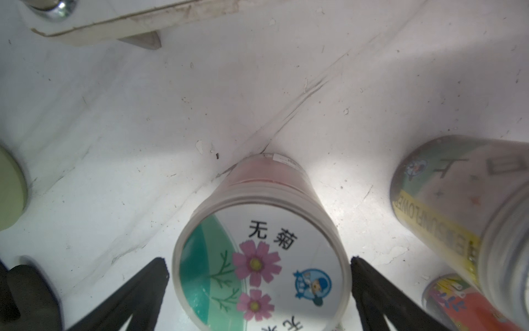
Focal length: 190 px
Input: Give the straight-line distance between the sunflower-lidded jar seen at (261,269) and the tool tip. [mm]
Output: 14 millimetres
